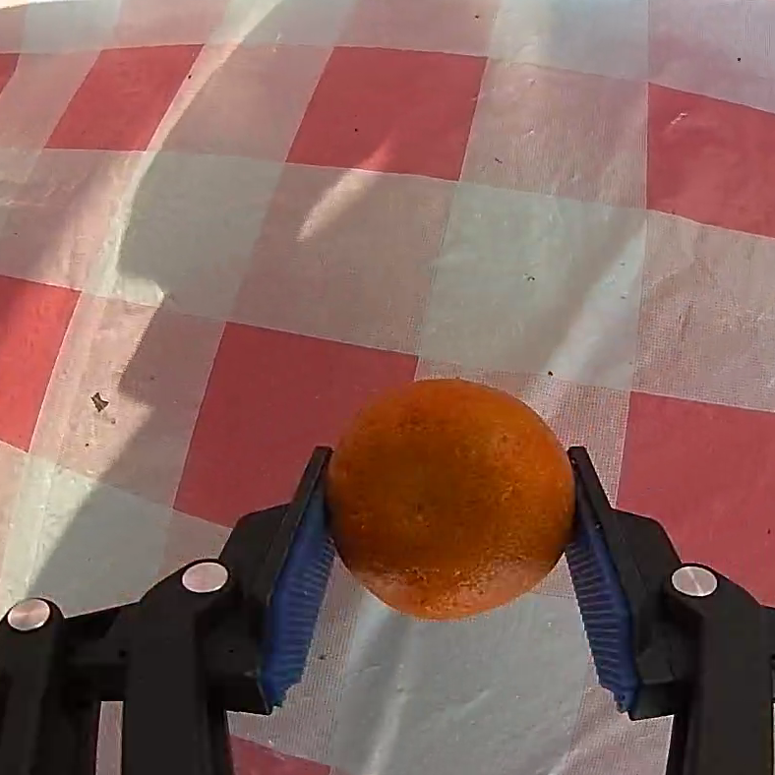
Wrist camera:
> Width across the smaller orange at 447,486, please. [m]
Around 0.042 metres.
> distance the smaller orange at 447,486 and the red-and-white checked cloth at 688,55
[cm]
Around 18.7 centimetres.
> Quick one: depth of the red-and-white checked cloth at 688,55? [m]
Around 0.200 metres.
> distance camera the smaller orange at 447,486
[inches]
Around 3.7 inches.
